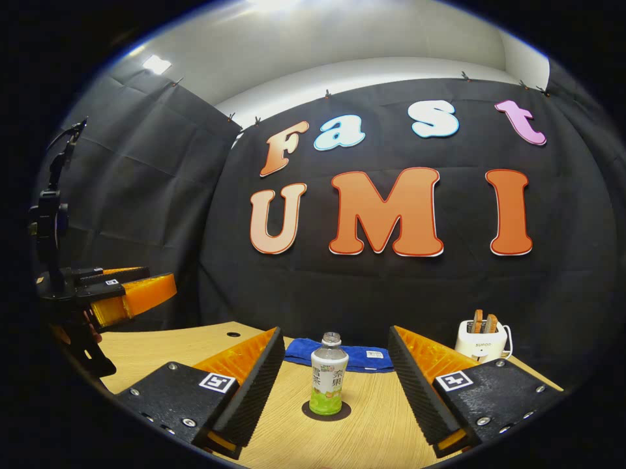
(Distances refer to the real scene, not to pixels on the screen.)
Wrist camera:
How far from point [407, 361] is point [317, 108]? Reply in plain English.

My estimate is 110.5 cm.

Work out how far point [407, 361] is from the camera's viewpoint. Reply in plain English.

Estimated at 8.4 cm.

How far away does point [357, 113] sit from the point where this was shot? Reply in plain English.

Roughly 71.6 cm from the viewpoint.

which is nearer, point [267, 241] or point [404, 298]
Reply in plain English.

Point [404, 298] is the nearer one.

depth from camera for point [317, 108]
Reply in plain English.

Estimated at 86.0 cm.

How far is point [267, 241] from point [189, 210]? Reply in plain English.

Around 53.6 cm, point to point.

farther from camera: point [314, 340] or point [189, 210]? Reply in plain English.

Farther: point [189, 210]

